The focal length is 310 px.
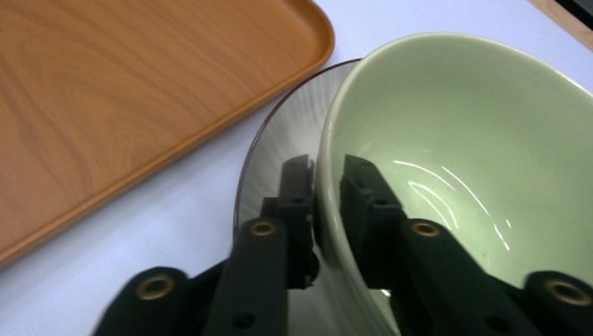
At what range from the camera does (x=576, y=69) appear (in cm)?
25.9

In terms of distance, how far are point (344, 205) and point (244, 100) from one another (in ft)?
0.30

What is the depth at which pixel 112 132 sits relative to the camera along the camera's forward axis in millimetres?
132

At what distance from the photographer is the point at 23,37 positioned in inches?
5.48

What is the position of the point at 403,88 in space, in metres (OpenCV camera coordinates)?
(0.044, -0.032, 0.124)

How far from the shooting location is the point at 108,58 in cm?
14.6

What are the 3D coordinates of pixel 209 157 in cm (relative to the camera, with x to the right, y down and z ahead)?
(-4.0, -0.5, 14.2)

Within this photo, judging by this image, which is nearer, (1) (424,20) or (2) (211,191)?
(2) (211,191)

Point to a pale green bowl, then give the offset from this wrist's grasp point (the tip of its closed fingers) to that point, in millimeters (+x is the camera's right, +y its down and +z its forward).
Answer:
(462, 140), offset (73, -20, 37)

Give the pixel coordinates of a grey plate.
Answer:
(280, 150)

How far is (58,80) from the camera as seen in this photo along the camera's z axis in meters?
0.14

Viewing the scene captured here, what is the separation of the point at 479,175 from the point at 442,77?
0.06 meters

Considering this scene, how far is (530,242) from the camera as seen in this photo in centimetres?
13.4

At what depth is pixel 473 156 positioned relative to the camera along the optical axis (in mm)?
151

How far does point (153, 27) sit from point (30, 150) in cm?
8.4

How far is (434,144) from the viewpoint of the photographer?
155 millimetres

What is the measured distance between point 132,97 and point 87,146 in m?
0.03

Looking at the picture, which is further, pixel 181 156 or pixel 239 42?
pixel 239 42

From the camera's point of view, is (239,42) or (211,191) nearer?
(211,191)
